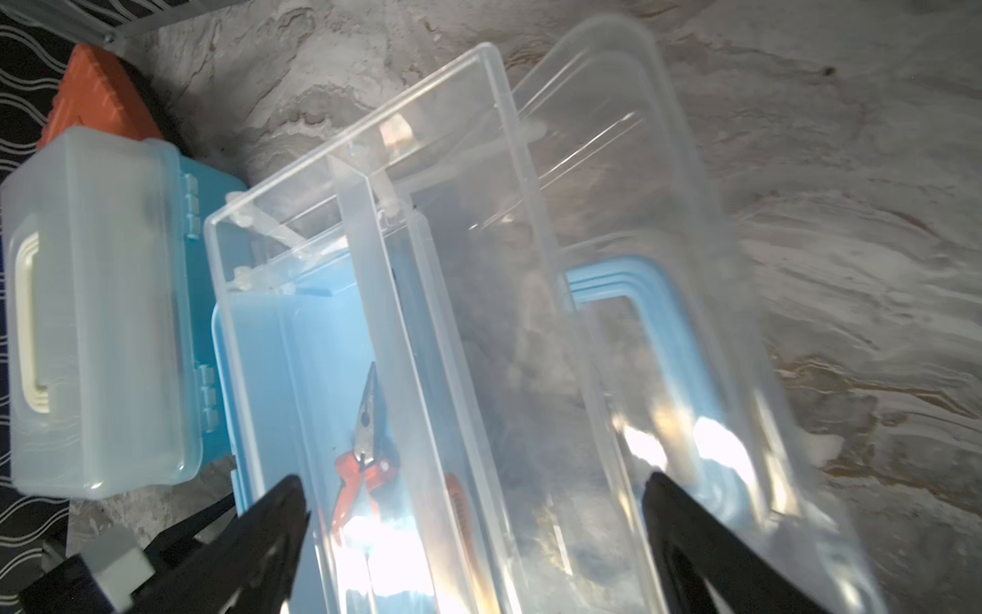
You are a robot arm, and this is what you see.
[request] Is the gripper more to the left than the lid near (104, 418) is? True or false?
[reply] False
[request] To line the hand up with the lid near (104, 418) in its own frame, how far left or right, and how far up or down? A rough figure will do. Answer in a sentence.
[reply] The alignment correction needed for the lid near (104, 418) in the gripper's frame is 11 inches to the left and 4 inches down.
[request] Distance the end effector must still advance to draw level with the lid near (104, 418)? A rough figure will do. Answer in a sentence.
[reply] Projected onto the approach axis, the distance from the fingertips to the lid near (104, 418) comes to 5 inches.
